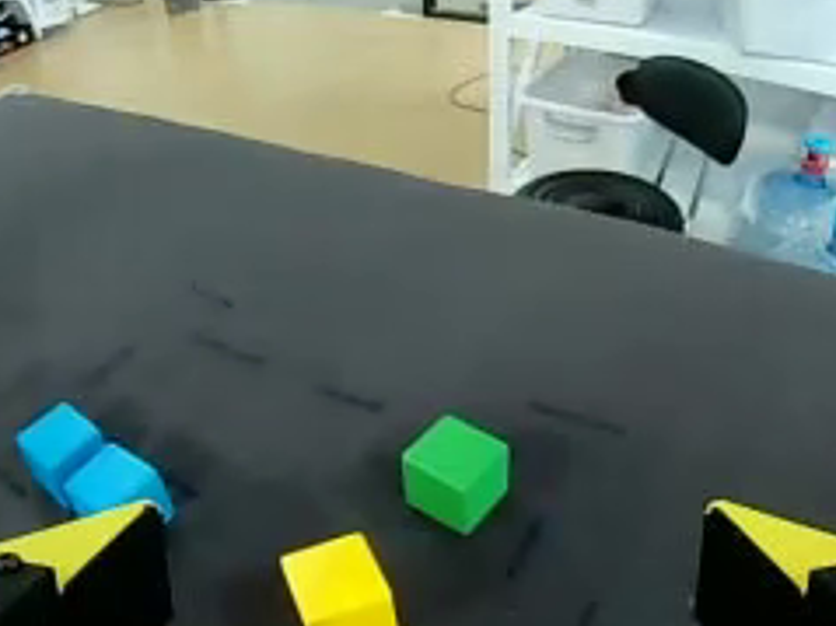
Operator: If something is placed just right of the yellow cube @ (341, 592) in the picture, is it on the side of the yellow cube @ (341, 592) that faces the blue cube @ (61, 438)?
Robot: no
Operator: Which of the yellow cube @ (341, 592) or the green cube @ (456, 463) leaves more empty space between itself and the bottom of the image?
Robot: the green cube
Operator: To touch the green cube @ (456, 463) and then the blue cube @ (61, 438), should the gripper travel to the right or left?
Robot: left
